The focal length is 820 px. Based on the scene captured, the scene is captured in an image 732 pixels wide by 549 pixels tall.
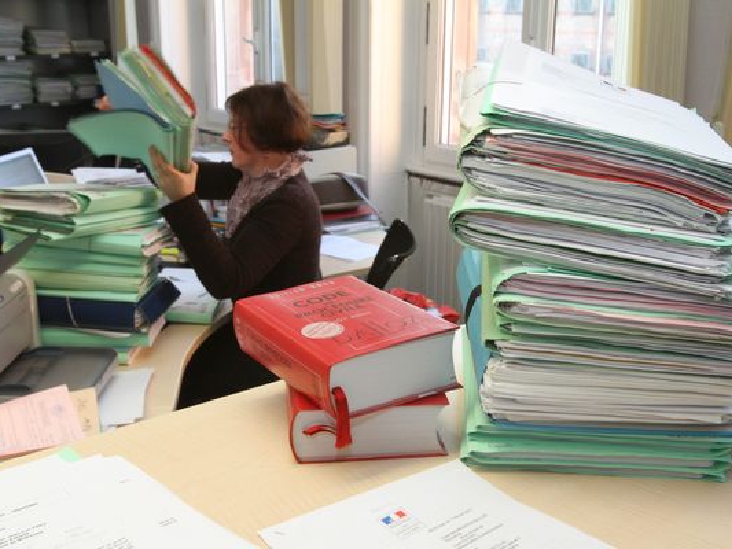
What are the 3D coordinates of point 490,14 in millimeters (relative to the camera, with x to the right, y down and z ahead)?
(488, -1016, 3216)

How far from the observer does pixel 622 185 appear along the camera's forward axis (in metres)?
0.82

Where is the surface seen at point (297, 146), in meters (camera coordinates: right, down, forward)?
(-0.19, -0.35, 2.25)

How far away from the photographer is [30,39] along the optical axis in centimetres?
506

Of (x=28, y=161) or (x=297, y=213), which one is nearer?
(x=297, y=213)

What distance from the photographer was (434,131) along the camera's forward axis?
11.6 feet

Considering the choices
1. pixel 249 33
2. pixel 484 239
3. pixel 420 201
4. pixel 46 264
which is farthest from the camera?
pixel 249 33

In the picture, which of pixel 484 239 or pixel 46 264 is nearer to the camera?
pixel 484 239

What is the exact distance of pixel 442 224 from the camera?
3.42 metres

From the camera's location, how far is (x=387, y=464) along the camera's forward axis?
91 centimetres

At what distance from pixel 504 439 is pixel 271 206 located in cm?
133

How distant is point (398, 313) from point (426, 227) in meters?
2.55

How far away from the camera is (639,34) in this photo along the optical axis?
2.29 meters

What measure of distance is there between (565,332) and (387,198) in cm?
284

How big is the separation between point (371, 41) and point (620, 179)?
8.96 feet

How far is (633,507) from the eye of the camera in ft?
2.71

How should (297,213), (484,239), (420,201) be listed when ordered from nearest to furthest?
(484,239)
(297,213)
(420,201)

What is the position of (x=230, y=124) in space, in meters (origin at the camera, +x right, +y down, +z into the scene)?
(-0.38, -0.42, 2.27)

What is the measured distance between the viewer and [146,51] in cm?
173

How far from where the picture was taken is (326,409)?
0.88 m

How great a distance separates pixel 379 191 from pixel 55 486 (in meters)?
2.86

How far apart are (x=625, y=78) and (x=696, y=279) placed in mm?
1696

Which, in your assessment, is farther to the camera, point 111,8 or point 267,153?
point 111,8
